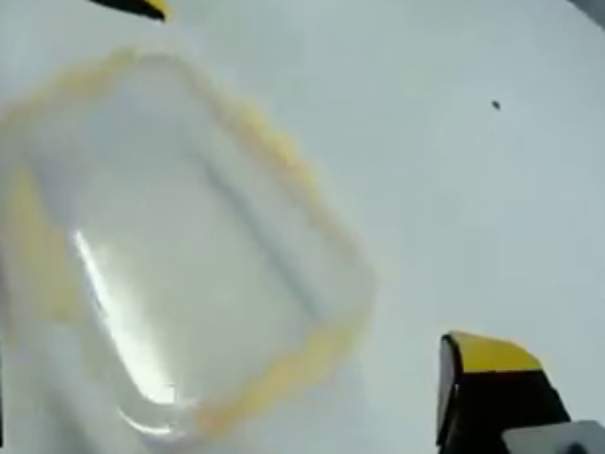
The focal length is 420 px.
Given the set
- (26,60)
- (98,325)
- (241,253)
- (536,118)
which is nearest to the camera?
(98,325)

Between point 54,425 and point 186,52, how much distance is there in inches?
11.51

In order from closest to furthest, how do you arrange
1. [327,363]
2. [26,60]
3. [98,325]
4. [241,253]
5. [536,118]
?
1. [98,325]
2. [327,363]
3. [241,253]
4. [26,60]
5. [536,118]

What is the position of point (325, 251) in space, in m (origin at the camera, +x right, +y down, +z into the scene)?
(0.014, 0.015, 0.249)

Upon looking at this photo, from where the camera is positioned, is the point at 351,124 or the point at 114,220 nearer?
the point at 114,220

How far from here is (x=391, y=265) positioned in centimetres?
25.4

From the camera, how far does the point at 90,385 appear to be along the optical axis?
0.581 feet

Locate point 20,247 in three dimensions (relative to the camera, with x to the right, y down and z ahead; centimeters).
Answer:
(-15.6, 1.9, 20.0)

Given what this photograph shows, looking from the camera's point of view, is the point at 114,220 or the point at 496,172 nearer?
the point at 114,220

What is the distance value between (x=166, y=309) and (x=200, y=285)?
0.074 ft

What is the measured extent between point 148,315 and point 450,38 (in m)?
0.43

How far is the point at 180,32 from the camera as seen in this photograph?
0.33 m

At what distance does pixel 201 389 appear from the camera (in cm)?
19.2

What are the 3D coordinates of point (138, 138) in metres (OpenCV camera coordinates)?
(-0.109, -0.057, 0.260)

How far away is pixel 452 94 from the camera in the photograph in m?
0.37

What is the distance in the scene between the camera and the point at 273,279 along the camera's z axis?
0.23m

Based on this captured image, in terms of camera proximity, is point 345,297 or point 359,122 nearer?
point 345,297

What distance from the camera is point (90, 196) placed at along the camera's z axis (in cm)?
22.9

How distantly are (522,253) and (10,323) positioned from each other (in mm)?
329

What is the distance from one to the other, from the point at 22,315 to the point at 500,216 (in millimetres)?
320

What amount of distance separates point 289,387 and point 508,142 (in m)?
0.29

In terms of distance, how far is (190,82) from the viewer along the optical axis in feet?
0.98

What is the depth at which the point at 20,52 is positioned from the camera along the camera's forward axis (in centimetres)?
27.7
